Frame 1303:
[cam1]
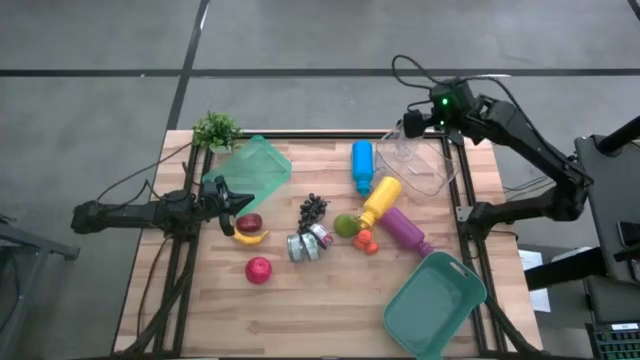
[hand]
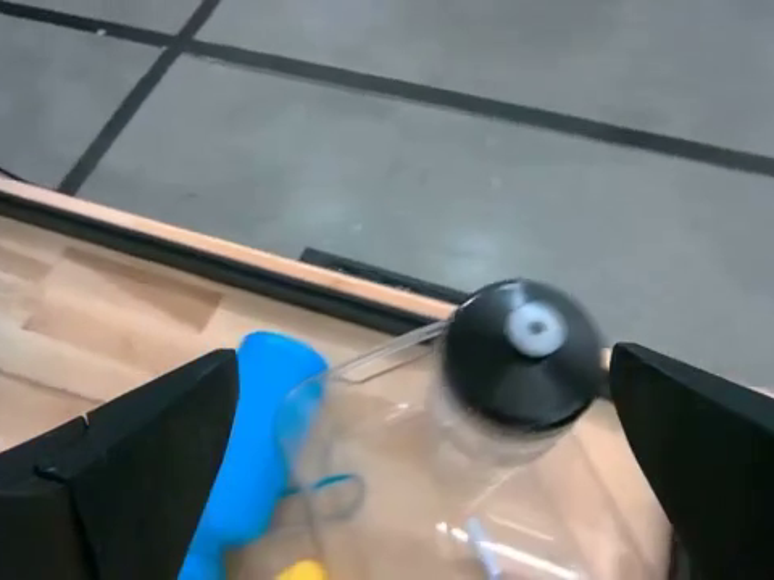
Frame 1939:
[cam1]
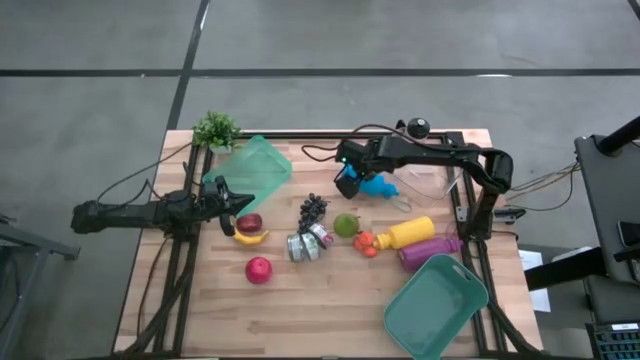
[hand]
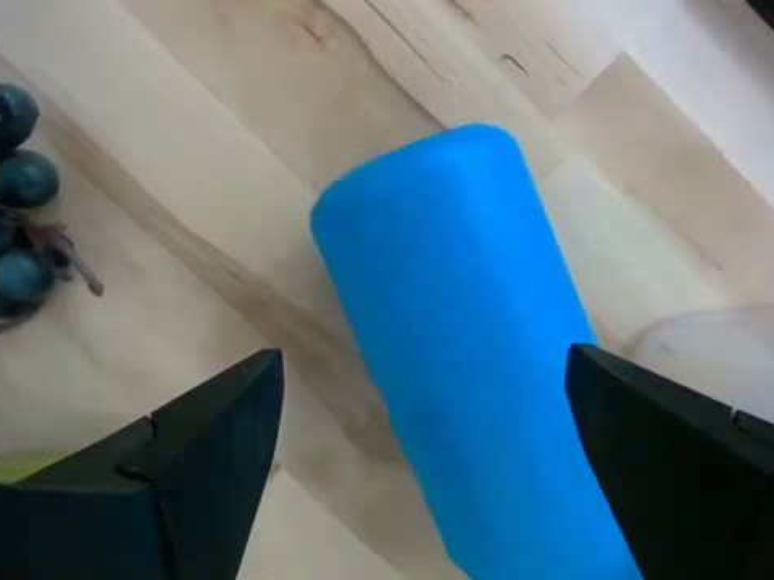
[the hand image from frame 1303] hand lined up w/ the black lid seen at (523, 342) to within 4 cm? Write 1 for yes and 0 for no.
0
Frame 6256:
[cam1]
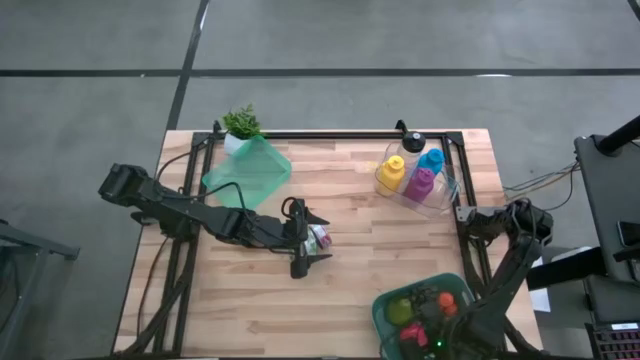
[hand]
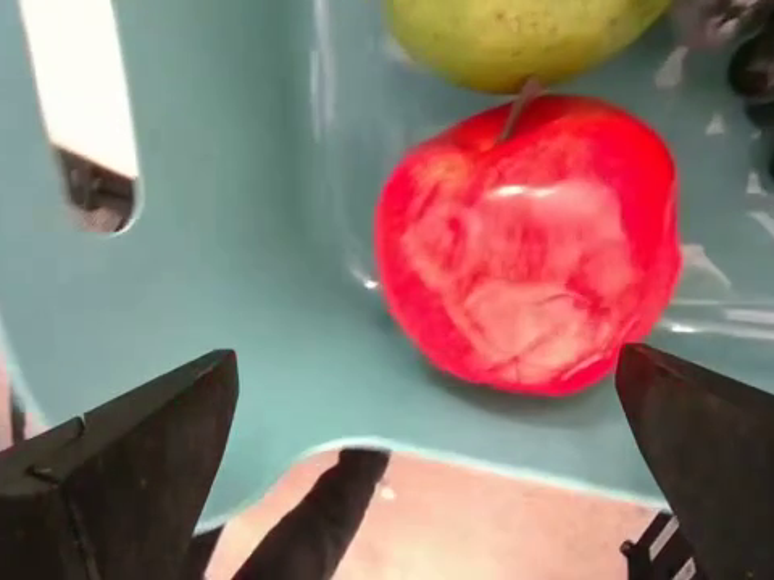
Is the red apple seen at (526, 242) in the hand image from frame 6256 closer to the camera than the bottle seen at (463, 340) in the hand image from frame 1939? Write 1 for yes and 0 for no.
1
